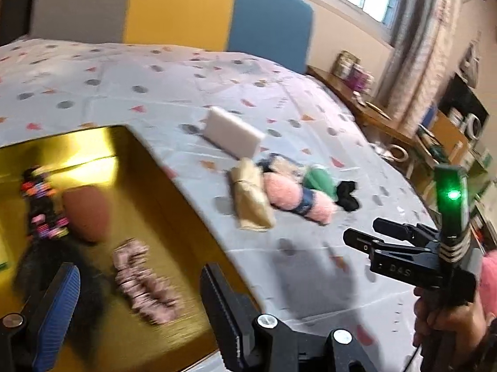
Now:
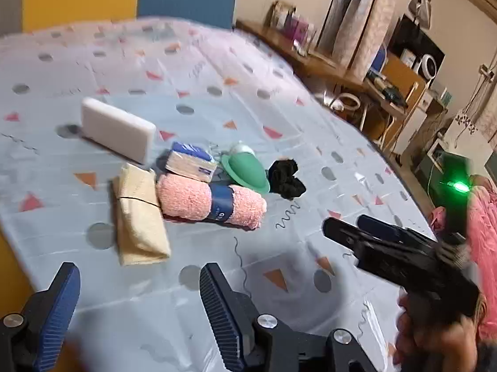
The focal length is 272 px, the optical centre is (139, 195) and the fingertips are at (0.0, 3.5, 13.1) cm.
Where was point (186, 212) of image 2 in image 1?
[283, 200]
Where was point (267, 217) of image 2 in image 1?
[333, 219]
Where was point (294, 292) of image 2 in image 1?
[352, 274]
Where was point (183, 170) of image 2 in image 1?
[282, 171]
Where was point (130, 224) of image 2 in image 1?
[249, 198]
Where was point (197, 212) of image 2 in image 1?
[291, 201]
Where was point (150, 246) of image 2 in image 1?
[262, 216]
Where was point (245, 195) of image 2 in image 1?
[322, 197]
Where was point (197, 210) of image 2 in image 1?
[291, 199]
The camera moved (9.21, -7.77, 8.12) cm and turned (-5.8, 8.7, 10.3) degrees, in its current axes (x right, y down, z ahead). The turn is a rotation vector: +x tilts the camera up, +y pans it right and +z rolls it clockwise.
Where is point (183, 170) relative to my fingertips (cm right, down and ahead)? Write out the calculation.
Same point in image 1: (282, 171)
Lens distortion: too large to triangulate
Depth by eye ≈ 29.3 cm
Right of the camera ≈ 4.9 cm
Down from the camera ≈ -2.7 cm
Offset = (right, down, depth) − fingertips = (4.9, -2.7, 29.3) − (0.0, 3.5, 13.1) = (4.9, -6.2, 16.2) cm
Would closing now pinch that exact spot? no
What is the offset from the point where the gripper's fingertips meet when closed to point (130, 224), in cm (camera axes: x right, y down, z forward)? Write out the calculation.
Same point in image 1: (249, 198)
Lens distortion: too large to triangulate
Depth by eye ≈ 24.8 cm
Right of the camera = (x − centre x) × depth / focal length = (130 − 139) × 24.8 / 272 = -0.8 cm
Down from the camera = (y − centre y) × depth / focal length = (224 − 195) × 24.8 / 272 = 2.6 cm
Offset = (right, down, depth) − fingertips = (-0.8, 2.6, 24.8) − (0.0, 3.5, 13.1) = (-0.8, -0.9, 11.7) cm
Would closing now pinch that exact spot? no
